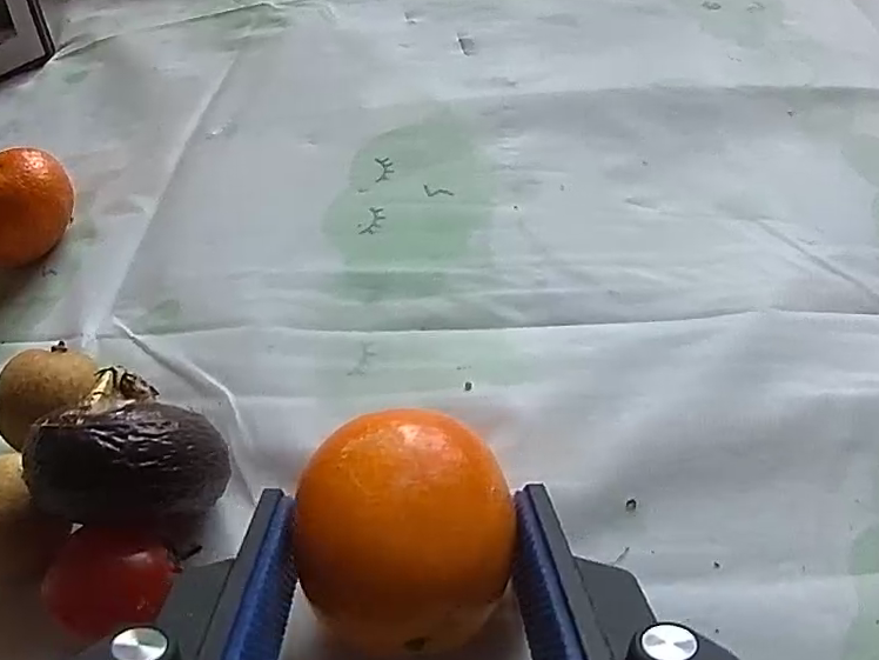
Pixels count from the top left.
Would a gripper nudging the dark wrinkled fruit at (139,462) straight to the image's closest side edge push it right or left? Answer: left
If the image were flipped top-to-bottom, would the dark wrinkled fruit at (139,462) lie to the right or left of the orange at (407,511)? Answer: left
